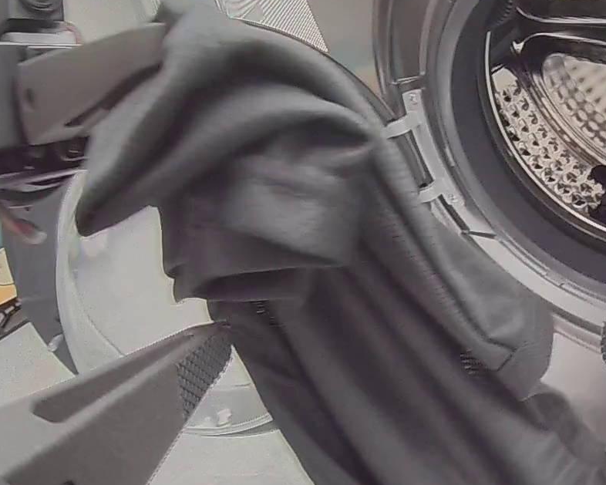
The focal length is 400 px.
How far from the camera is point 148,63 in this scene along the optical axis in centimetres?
9.7

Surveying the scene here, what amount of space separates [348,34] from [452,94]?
5.30 inches

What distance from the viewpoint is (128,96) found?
0.340 ft

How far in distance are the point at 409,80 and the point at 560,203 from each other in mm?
208

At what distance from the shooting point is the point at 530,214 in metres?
0.359

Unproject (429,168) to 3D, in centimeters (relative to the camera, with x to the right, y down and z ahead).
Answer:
(12.9, -7.4, 39.8)

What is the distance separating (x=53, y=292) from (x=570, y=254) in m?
0.514

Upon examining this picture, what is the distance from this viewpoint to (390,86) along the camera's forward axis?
37.0 centimetres

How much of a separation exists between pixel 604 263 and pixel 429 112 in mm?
223

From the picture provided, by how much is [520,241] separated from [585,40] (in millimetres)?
315

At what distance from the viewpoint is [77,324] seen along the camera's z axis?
0.370 metres

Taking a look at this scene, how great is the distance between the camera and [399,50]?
0.330m

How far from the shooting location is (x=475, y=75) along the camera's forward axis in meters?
0.323

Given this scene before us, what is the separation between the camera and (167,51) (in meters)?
0.091

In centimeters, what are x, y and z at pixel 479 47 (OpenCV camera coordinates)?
(15.1, -16.7, 29.7)

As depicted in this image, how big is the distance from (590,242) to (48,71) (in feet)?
1.406

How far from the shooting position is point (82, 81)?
108mm

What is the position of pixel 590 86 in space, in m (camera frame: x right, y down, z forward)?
(0.395, -0.200, 0.430)
